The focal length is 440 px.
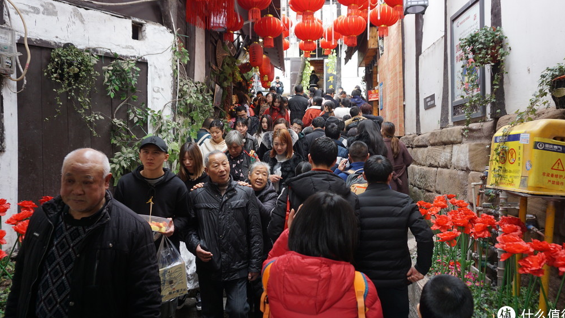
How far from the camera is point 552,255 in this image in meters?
2.91

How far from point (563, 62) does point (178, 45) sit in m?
5.30

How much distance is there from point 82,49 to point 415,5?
5.32 m

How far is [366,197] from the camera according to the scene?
3315mm

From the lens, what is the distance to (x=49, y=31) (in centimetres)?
551

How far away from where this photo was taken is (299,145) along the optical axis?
6.63 m

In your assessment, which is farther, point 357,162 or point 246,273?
point 357,162

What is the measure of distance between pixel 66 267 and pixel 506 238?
2.79 meters

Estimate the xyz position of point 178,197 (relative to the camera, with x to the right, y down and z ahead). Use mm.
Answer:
(-868, 324, 3690)

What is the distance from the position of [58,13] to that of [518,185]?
18.3 ft

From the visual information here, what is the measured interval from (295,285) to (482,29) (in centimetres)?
440

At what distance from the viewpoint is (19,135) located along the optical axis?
526 cm

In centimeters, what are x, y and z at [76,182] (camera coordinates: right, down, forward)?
(-102, 12, 218)

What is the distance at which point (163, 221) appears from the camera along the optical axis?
3.40 meters

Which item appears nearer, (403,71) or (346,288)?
(346,288)

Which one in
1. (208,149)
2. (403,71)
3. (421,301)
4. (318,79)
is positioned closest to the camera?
(421,301)

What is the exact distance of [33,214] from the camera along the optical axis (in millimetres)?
2329

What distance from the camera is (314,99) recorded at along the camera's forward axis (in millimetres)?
13937

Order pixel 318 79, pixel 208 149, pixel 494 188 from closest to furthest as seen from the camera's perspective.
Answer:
pixel 494 188 → pixel 208 149 → pixel 318 79

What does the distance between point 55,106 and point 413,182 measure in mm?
6796

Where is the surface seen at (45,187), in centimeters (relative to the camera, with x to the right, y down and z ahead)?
(-298, 36, 556)

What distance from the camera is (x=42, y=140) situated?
5.49 metres

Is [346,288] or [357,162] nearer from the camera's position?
[346,288]
